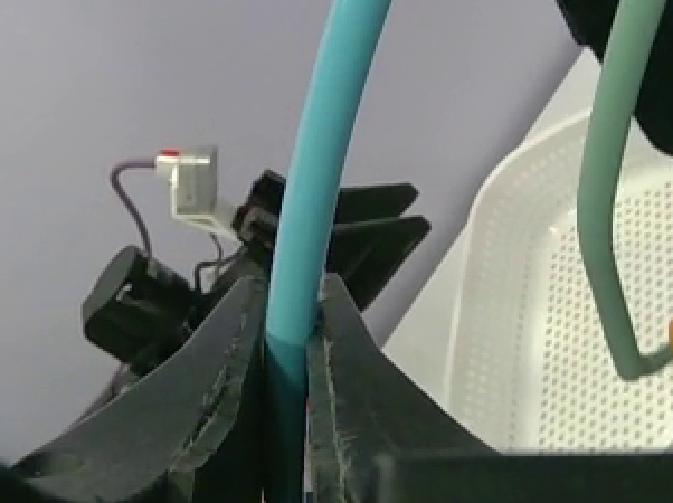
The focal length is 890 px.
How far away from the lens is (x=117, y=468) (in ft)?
0.24

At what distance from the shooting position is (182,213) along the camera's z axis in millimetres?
601

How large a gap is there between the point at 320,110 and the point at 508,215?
2.602 ft

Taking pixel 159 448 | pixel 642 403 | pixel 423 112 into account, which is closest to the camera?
pixel 159 448

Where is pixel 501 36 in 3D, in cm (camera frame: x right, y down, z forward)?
(18.9, -24.6, 99.8)

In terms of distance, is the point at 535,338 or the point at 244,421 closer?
the point at 244,421

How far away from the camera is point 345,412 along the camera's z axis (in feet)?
0.29

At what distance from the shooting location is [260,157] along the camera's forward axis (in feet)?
3.10

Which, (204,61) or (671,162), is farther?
(204,61)

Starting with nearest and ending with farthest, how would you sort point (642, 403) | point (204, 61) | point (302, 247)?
1. point (302, 247)
2. point (642, 403)
3. point (204, 61)

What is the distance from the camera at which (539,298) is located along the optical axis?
0.86m

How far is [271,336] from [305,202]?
0.75 inches

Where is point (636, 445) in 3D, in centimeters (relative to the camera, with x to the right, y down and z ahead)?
(22.9, 14.8, 69.2)

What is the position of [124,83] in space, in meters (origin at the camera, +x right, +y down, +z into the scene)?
(-0.214, -0.169, 0.875)

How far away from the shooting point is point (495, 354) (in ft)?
2.66

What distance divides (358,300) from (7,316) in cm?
46.8

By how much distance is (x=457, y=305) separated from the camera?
2.678 ft

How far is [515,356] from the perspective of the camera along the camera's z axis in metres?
0.82

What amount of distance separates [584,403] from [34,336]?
0.55 meters

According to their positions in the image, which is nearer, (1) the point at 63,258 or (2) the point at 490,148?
(1) the point at 63,258

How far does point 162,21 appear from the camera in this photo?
2.850 ft

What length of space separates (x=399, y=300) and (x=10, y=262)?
436 millimetres

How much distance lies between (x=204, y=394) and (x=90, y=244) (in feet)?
2.79
